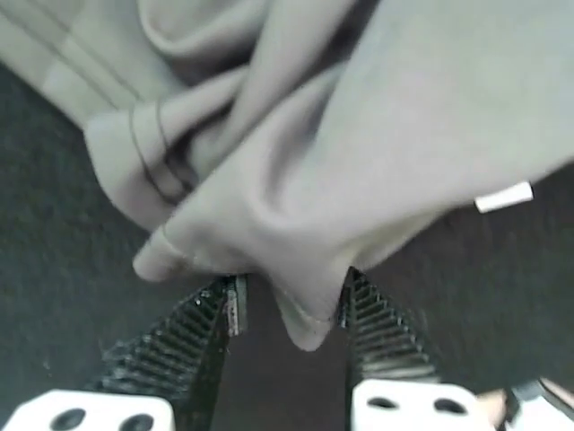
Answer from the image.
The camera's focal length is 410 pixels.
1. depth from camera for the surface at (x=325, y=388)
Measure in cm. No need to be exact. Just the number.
18
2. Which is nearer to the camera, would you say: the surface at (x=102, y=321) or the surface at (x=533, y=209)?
surface at (x=533, y=209)
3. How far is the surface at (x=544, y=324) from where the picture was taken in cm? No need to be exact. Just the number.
16
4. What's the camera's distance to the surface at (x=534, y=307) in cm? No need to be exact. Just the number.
16
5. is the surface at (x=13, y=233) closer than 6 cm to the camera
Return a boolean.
false
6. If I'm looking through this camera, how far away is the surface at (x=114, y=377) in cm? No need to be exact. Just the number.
10
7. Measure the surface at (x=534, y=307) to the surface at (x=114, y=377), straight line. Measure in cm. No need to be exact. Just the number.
15
